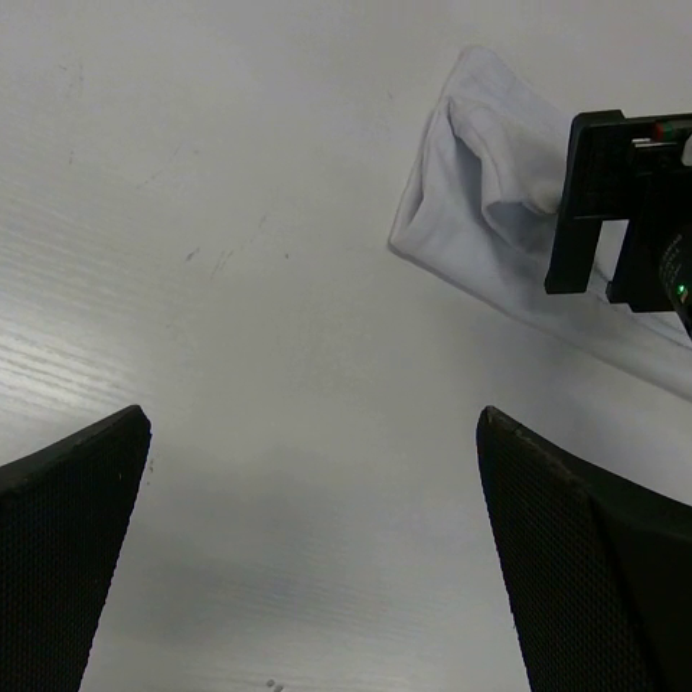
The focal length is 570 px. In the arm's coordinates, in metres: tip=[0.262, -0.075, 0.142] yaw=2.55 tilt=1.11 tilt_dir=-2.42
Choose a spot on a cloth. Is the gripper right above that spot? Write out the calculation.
Cloth: at (483, 193)
Where the gripper would land: (193, 427)
Error right in the picture ≈ 0.148 m
Error up in the picture ≈ 0.133 m
Picture right, in the arm's axes = (cos(yaw), sin(yaw)) = (cos(2.55), sin(2.55)) = (-0.830, 0.558)
Picture up, in the arm's axes = (-sin(yaw), cos(yaw)) = (-0.558, -0.830)
Move = error right · picture right + error up · picture up = 0.148 · (-0.830, 0.558) + 0.133 · (-0.558, -0.830) = (-0.197, -0.028) m
Goal = tip + move = (0.262, -0.075) + (-0.197, -0.028) = (0.065, -0.103) m
Distance to move = √((-0.197)² + (-0.028)²) = 0.199 m
Lined up (within 0.02 m)? 0.199 ≥ 0.02, so no
